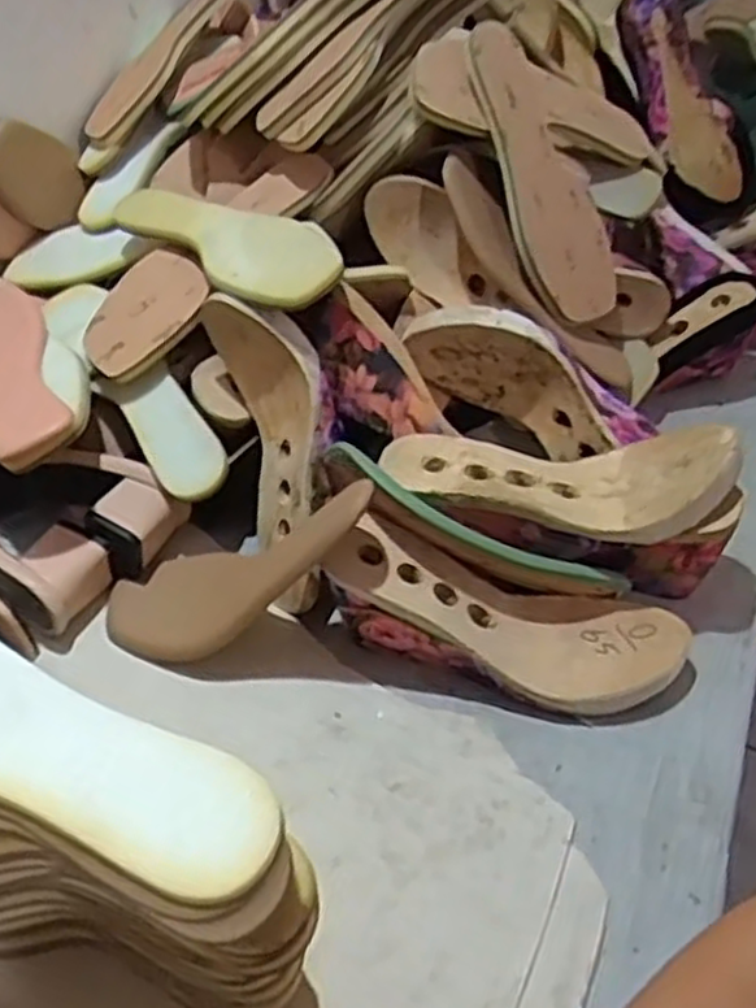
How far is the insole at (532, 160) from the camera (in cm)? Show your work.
Edge pixels: (488, 23), (589, 324)
Real size ≈ 25.5 cm
Size in pixels = √((589 − 488)² + (324 − 23)²) = 317 px
Focal length ≈ 930 px
Depth = focal length × real size ÷ size in pixels = 930 × 25.5 ÷ 317 = 74.8 cm
